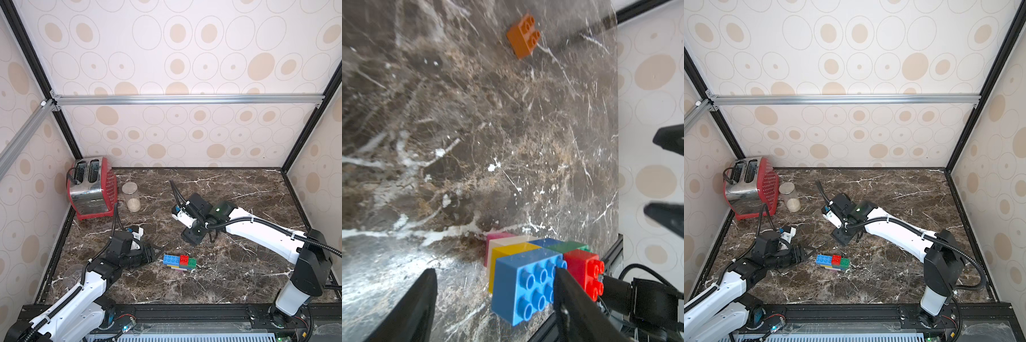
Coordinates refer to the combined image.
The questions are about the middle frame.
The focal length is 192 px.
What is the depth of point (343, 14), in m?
0.12
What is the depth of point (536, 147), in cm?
27.4
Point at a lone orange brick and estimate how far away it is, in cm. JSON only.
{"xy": [524, 36], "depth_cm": 22.3}
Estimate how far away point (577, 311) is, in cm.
6.9
